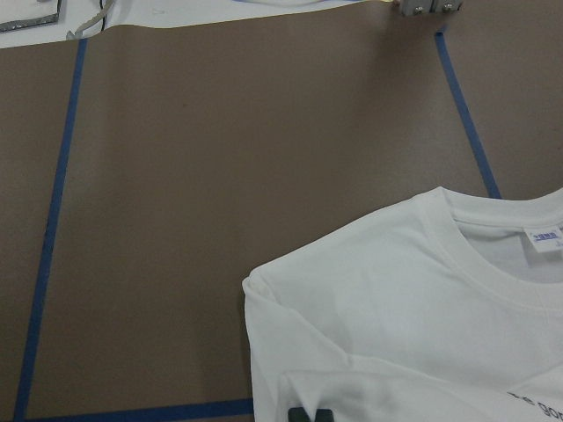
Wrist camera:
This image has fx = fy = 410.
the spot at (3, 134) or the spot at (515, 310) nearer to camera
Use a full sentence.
Between the spot at (515, 310) and the spot at (3, 134), the nearer to the camera turns out to be the spot at (515, 310).
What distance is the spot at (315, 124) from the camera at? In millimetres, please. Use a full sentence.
From the viewpoint of this photo, the spot at (315, 124) is 404 millimetres away.
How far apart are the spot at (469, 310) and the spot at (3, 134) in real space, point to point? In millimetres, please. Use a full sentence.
The distance separating the spot at (469, 310) and the spot at (3, 134) is roughly 473 millimetres.
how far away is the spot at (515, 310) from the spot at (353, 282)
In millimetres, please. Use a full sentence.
Measured in 3D, the distance from the spot at (353, 282) to the spot at (515, 310) is 125 millimetres.
